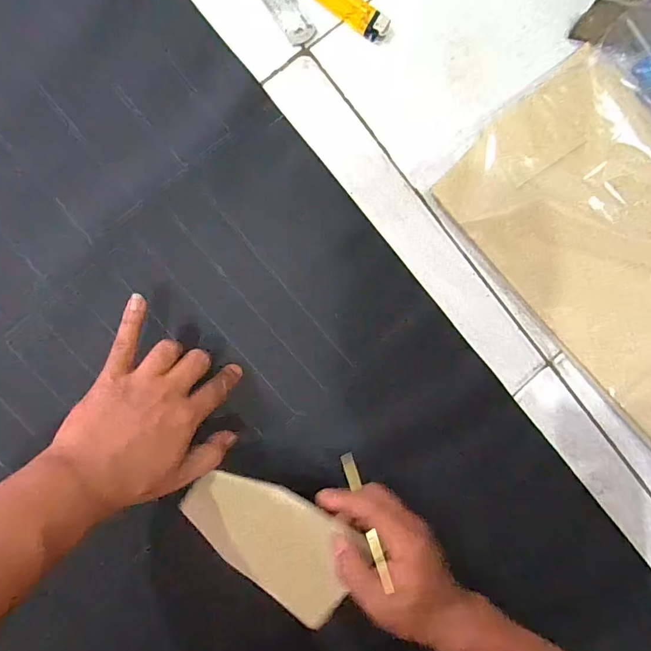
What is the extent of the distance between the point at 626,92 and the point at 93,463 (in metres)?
0.573

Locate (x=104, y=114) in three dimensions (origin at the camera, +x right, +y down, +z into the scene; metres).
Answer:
(-0.195, -0.186, 0.369)

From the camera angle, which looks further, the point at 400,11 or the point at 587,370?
the point at 587,370

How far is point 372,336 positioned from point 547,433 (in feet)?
0.721

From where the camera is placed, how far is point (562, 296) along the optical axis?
17.64 inches

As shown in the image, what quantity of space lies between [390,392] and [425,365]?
1.84 inches

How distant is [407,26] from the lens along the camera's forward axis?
412mm

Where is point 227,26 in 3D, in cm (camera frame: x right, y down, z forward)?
(-9.0, -27.5, 38.3)

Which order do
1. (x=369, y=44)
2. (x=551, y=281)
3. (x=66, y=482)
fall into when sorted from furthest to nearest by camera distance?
(x=551, y=281), (x=369, y=44), (x=66, y=482)

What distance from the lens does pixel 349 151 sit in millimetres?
404

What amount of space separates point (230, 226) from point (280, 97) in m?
0.130

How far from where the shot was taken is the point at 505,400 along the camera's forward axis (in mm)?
447

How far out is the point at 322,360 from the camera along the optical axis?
1.353 ft

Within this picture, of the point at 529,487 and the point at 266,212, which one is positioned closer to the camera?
the point at 266,212

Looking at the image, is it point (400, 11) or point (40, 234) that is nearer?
point (40, 234)

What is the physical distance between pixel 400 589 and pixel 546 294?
318 mm

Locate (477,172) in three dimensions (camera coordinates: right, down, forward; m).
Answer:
(0.150, -0.152, 0.418)

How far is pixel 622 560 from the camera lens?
483mm

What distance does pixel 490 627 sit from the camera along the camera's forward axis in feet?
1.103

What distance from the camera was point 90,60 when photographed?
1.216ft

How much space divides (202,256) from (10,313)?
0.172 m

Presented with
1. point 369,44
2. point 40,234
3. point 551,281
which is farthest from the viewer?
point 551,281

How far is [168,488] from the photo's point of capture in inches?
12.35
